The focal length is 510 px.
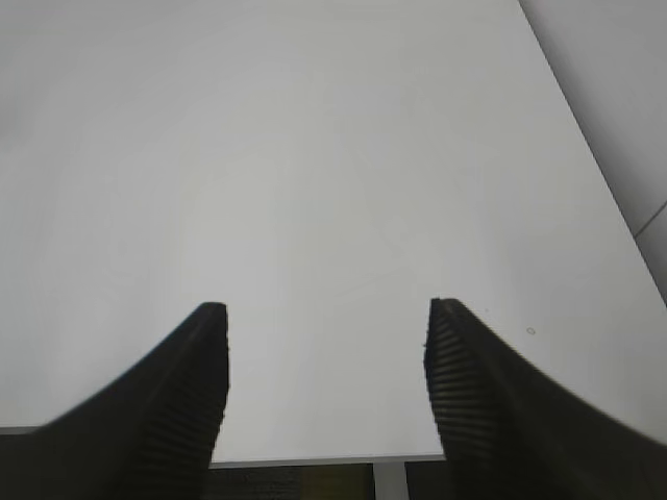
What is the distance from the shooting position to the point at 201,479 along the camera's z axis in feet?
0.322

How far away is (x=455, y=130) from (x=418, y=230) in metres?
0.137

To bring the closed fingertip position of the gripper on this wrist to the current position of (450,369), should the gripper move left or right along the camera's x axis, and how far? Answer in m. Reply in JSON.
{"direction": "right", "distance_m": 0.024}

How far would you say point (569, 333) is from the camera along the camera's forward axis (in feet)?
1.281

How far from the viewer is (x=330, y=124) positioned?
1.655 ft

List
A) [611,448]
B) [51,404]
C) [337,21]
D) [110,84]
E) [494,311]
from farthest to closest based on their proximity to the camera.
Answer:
1. [337,21]
2. [110,84]
3. [494,311]
4. [51,404]
5. [611,448]

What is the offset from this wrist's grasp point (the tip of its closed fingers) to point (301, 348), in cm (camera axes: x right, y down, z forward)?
(-2.4, 5.8, 24.4)

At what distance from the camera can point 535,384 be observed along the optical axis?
0.082m

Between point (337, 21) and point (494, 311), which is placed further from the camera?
point (337, 21)

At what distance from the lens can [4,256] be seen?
0.388 m

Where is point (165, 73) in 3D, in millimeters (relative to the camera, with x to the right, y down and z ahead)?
(-175, -162, 527)

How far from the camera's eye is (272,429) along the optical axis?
0.331m

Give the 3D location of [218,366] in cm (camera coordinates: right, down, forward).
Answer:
(-2.5, 2.8, 10.7)

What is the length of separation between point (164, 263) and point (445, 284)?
8.69 inches

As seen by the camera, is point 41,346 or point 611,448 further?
point 41,346

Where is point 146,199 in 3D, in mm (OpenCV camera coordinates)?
(-159, -27, 431)

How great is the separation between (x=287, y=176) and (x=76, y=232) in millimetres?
176

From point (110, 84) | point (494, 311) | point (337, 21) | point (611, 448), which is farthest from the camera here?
point (337, 21)

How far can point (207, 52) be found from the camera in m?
0.552

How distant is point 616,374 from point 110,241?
15.48 inches

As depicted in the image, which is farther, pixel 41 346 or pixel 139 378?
pixel 41 346

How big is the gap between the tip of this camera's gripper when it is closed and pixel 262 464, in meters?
0.239

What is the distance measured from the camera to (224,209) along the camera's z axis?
43.2 centimetres

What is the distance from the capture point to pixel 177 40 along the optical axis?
56.1 centimetres

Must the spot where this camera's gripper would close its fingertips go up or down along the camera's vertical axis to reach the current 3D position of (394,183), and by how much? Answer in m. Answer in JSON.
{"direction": "up", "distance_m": 0.069}

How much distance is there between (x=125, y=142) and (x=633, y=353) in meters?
0.454

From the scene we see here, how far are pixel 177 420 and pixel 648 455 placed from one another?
67mm
